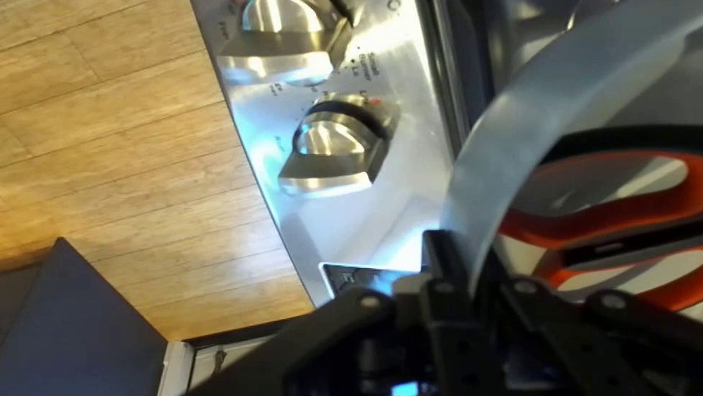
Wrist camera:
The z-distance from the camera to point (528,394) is 9.3 centimetres.
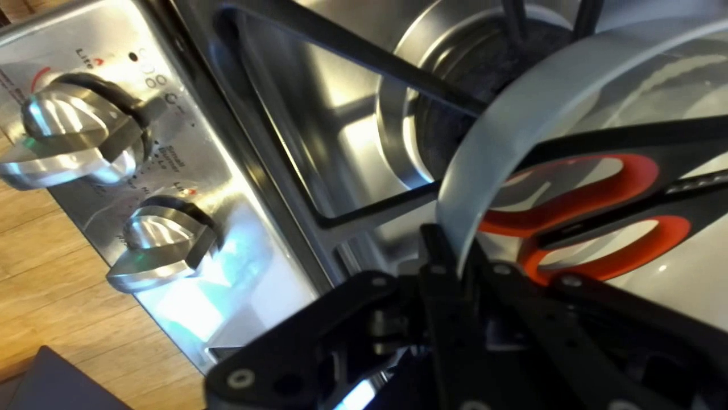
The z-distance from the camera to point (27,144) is 17.9 centimetres.
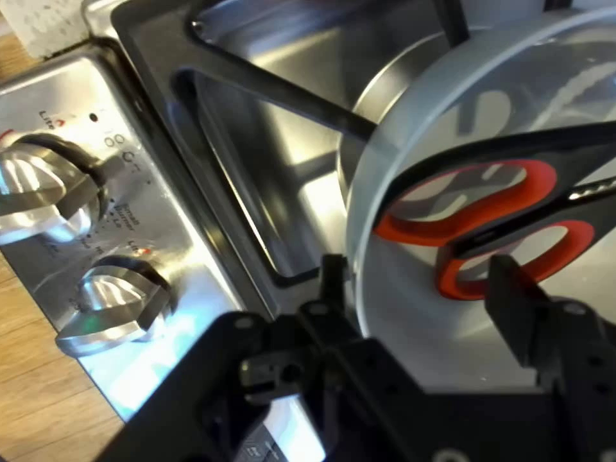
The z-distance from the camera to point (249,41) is 23.8 centimetres.
